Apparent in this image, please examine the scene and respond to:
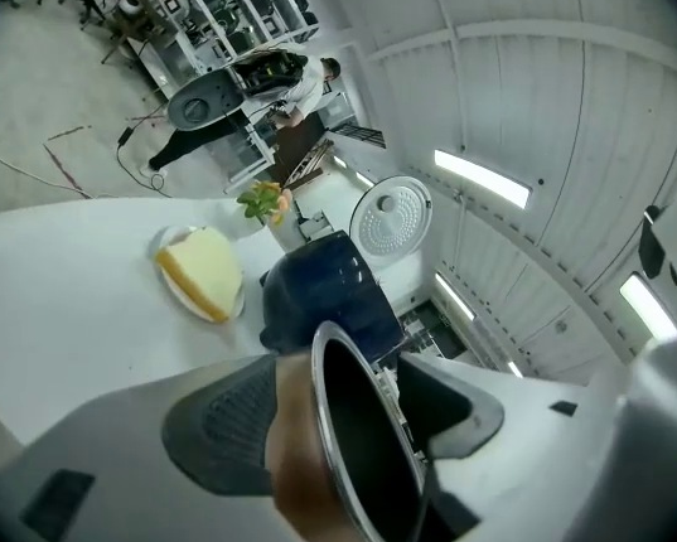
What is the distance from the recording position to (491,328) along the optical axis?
290.6 cm

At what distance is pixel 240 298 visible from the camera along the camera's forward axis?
0.928ft

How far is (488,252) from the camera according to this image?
2.42 meters

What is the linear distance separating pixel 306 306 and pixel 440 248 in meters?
4.22

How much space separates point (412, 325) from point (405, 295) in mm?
1046

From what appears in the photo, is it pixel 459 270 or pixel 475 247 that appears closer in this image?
pixel 475 247

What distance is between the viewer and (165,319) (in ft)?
0.49

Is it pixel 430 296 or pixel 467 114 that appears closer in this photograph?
pixel 467 114

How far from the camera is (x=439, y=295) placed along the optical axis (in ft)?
15.45

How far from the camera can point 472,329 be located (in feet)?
12.17

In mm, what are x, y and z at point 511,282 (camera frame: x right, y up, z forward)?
(2483, -194, 2198)

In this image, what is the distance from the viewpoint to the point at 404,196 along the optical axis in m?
0.46

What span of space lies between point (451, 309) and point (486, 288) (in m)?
1.72

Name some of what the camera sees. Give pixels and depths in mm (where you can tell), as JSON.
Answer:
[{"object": "pot", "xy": [362, 460]}, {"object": "dark blue rice cooker", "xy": [319, 290], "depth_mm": 285}]

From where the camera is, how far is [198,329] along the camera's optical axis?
0.19 meters

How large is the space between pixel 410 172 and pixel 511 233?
2026mm

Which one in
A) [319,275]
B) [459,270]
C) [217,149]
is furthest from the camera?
[459,270]

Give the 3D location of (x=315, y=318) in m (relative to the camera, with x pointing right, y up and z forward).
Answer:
(-0.033, -0.070, 0.277)
